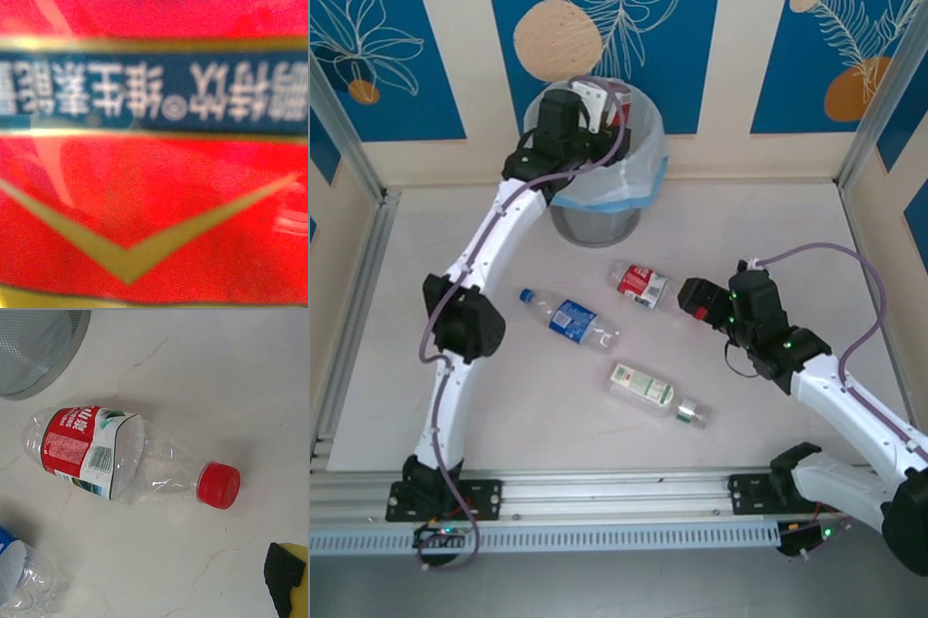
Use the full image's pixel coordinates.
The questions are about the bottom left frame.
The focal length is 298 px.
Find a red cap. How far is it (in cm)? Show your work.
Pixel: (218, 485)
Endpoints: (211, 505), (225, 465)
Span in the image = √((225 - 211)² + (505 - 465)²) = 42 px
Real span ≈ 3.0 cm
Distance from the camera = focal length · real span / span in the image = 298 · 3.0 / 42 = 21.3 cm
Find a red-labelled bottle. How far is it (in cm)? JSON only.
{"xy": [90, 454], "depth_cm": 27.5}
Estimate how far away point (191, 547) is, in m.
0.241
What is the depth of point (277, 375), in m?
0.243
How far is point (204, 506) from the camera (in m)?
0.244
